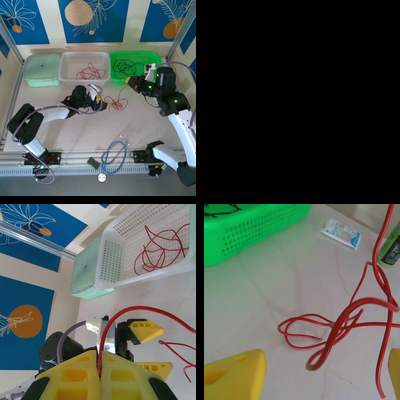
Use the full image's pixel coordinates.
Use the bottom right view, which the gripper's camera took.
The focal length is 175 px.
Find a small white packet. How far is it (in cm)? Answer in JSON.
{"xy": [341, 233], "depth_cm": 44.6}
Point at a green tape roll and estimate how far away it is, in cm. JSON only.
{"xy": [399, 242], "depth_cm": 37.3}
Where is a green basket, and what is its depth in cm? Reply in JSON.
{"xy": [235, 236], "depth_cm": 25.0}
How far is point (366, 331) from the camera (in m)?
0.282
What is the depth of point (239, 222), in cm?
22.0
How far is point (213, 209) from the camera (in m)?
0.347
